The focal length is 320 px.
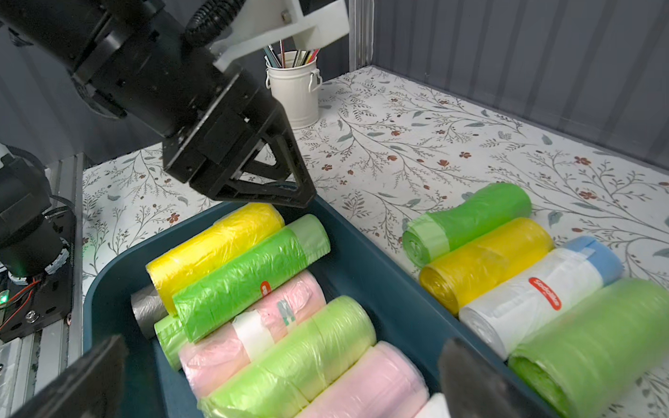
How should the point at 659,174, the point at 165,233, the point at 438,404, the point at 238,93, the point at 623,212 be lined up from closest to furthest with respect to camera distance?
the point at 238,93 < the point at 438,404 < the point at 165,233 < the point at 623,212 < the point at 659,174

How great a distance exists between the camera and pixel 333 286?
35.9 cm

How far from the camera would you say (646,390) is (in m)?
0.298

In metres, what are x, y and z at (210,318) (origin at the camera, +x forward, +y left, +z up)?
(0.252, 0.100, -0.081)

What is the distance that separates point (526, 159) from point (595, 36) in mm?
187

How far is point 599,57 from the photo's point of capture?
50.8cm

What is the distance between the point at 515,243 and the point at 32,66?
80.2 cm

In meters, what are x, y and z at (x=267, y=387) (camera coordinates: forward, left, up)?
(0.234, 0.050, -0.117)

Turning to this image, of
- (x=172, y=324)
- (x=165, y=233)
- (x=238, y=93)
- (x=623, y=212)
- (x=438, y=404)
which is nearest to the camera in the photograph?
(x=238, y=93)

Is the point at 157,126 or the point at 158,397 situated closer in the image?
the point at 157,126

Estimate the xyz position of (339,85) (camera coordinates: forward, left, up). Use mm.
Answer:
(766, -9, 282)

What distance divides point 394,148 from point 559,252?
27.5 cm

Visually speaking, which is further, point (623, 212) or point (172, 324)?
point (623, 212)

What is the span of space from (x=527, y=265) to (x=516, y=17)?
0.434 meters

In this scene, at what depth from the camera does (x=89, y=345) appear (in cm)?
23.8

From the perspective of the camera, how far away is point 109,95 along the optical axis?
0.145m

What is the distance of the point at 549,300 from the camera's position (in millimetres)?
306

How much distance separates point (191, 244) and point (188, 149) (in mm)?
164

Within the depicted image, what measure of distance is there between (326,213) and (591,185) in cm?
36.1

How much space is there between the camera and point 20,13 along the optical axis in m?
0.110

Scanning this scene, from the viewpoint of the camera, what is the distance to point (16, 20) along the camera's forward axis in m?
0.112

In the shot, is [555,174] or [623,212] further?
[555,174]

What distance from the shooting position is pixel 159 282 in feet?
0.866
